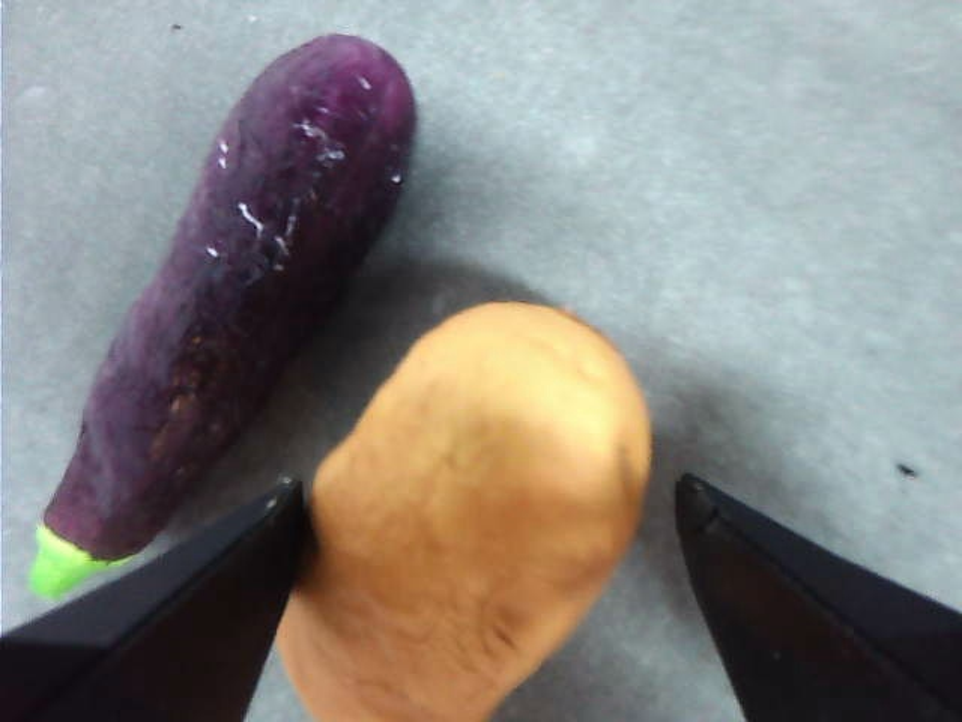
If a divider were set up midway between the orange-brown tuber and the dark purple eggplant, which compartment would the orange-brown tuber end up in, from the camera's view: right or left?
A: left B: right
B: right
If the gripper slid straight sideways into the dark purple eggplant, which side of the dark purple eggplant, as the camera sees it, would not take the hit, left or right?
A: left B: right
A: left
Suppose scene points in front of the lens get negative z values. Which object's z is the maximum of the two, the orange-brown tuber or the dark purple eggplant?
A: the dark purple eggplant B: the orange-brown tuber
B: the orange-brown tuber
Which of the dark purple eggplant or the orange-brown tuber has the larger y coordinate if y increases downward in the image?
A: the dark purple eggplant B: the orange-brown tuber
B: the orange-brown tuber
